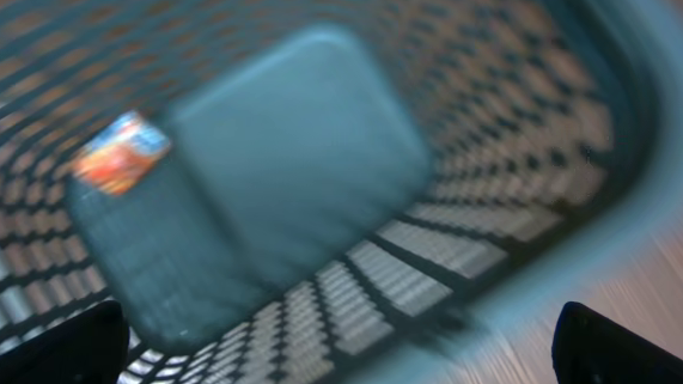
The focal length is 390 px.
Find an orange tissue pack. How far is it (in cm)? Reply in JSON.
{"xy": [128, 146], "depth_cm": 36.5}
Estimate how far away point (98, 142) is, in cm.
36.0
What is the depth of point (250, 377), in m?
0.24
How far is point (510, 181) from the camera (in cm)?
27.4
